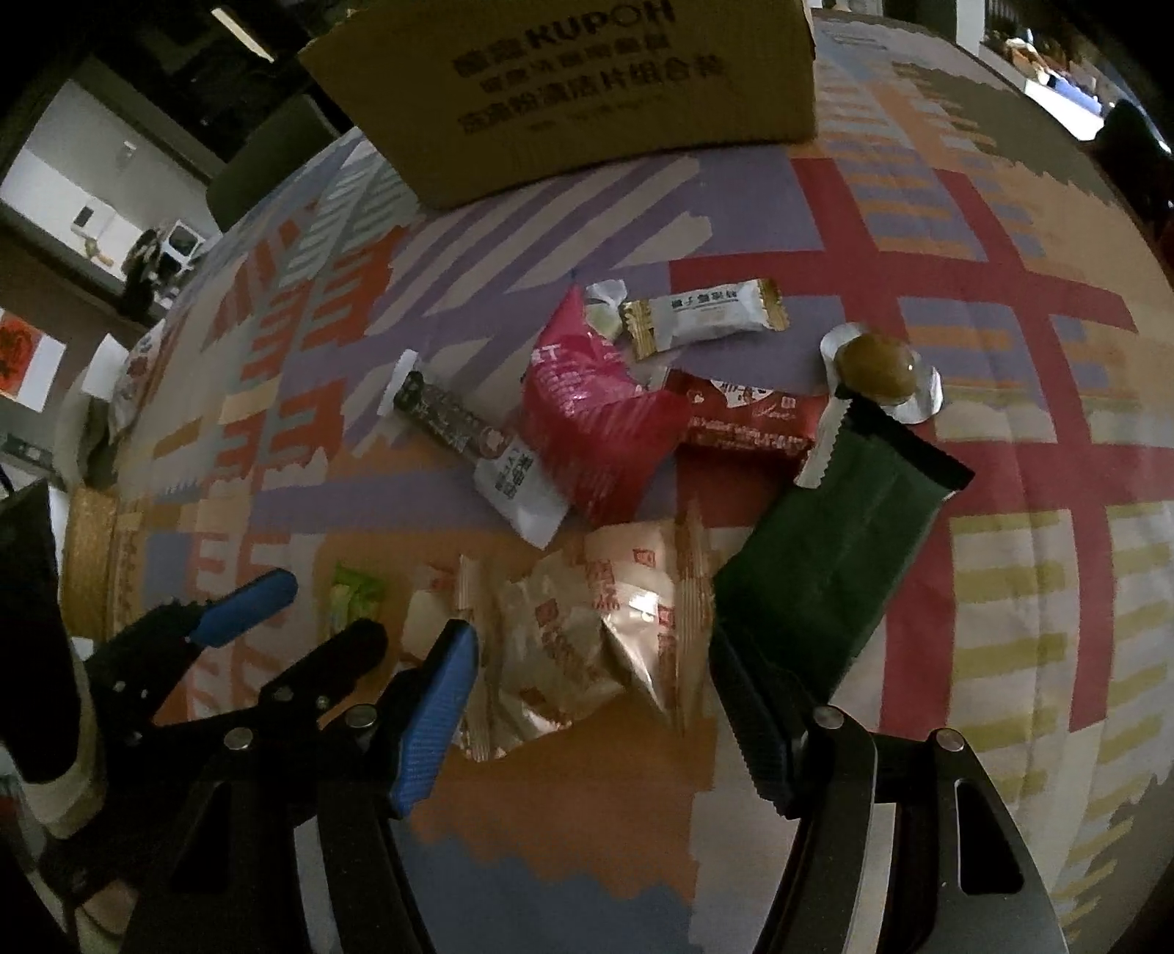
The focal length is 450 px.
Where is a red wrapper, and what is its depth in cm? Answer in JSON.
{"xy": [601, 432], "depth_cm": 11.9}
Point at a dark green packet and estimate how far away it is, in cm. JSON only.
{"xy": [808, 588], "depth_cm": 11.3}
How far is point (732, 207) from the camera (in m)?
0.166
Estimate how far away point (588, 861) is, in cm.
12.1
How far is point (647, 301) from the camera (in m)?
0.159
